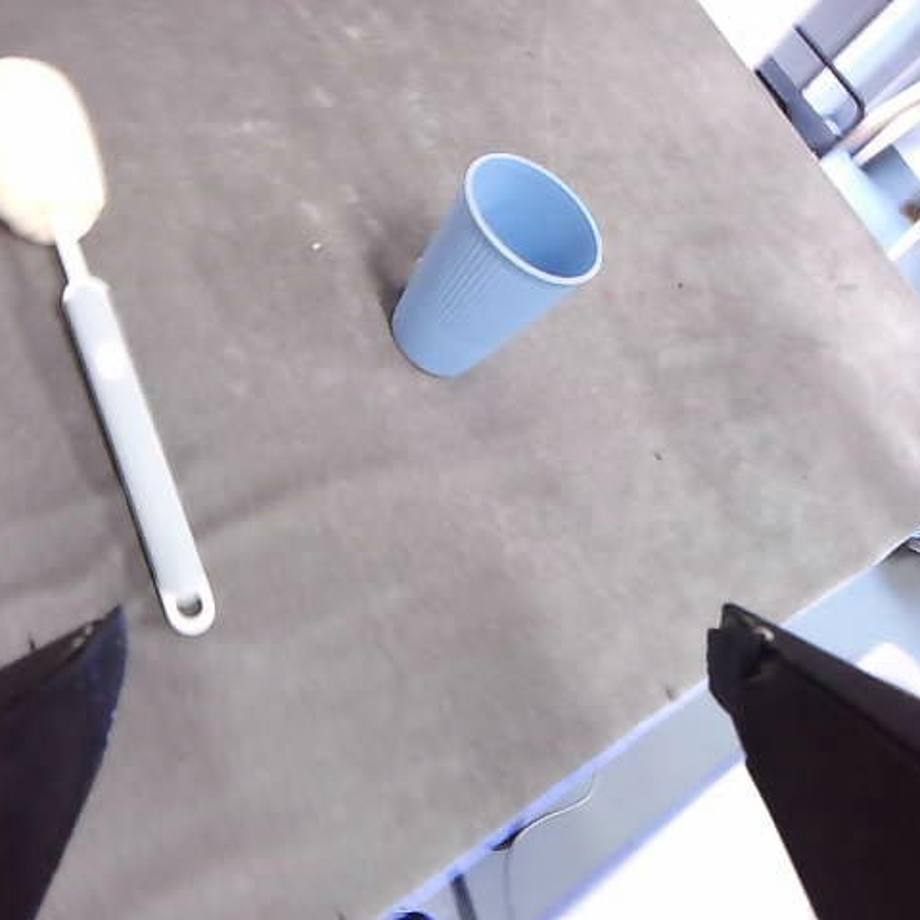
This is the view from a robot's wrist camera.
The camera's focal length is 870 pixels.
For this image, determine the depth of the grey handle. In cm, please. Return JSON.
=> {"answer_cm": 35.6}
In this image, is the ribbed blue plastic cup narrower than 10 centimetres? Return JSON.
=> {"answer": true}
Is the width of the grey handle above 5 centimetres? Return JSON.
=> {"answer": false}
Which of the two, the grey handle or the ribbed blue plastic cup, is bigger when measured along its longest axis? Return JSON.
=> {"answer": "grey handle"}
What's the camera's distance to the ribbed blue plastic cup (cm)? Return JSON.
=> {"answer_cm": 42.8}
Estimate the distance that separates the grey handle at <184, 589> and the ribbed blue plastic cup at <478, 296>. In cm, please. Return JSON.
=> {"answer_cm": 19.6}
